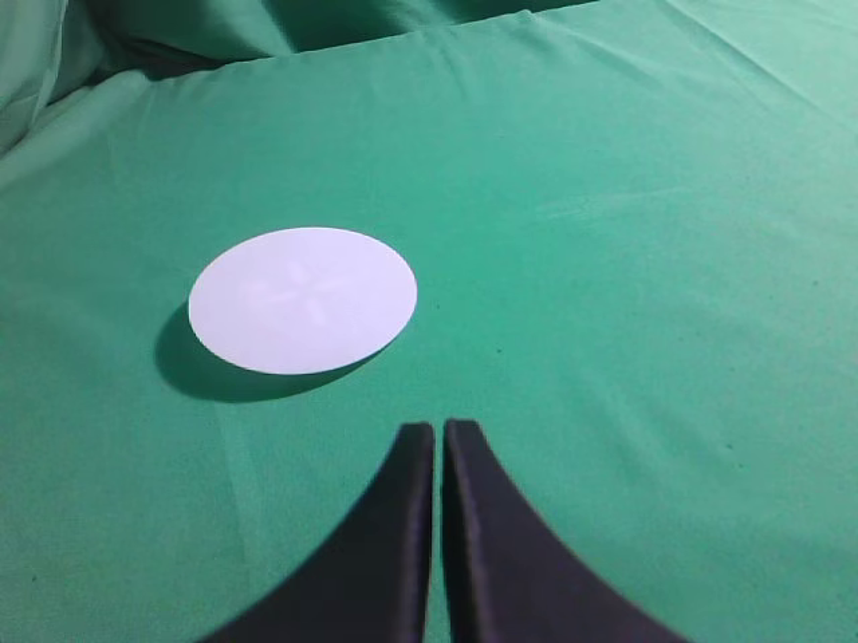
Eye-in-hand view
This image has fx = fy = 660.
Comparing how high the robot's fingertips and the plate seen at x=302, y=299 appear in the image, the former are lower.
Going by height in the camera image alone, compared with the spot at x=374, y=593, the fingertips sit higher.
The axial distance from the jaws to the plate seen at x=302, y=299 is 22 cm.
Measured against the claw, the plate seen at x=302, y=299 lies left.
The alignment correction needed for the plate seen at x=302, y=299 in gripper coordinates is 7 cm to the left and 5 cm down.
